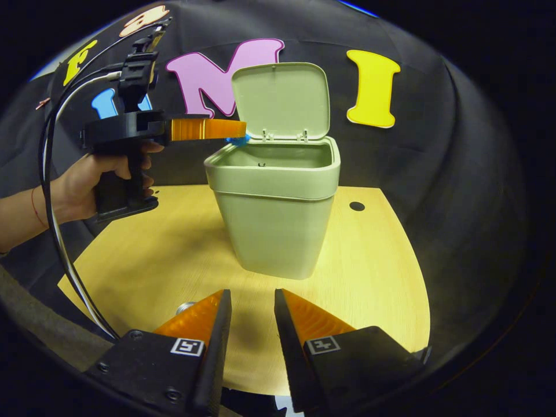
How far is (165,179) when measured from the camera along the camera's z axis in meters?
0.735

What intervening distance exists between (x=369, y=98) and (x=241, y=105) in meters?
0.354

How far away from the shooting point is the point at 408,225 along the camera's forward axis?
0.711 metres

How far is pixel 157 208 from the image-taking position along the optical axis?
63.3cm

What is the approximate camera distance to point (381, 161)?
1.807 ft

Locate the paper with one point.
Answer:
(238, 139)

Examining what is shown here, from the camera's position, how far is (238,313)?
301mm

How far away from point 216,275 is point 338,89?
62.1cm

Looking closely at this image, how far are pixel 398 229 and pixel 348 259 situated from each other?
0.220 m

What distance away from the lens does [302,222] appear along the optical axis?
26.3 centimetres

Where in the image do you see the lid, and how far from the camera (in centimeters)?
(281, 99), 31.4 centimeters

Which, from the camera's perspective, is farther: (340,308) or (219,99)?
(219,99)

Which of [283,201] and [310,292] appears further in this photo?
[310,292]

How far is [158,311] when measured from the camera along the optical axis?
280 mm

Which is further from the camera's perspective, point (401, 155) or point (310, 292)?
point (401, 155)

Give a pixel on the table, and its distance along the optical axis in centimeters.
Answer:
(370, 272), 36.6 centimeters

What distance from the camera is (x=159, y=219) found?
0.570 metres

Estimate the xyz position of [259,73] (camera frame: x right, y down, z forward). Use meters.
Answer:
(-0.022, -0.304, 0.274)

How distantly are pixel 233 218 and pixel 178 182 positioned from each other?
23.80 inches

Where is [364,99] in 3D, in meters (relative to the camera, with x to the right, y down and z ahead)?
(0.256, -0.338, 0.392)
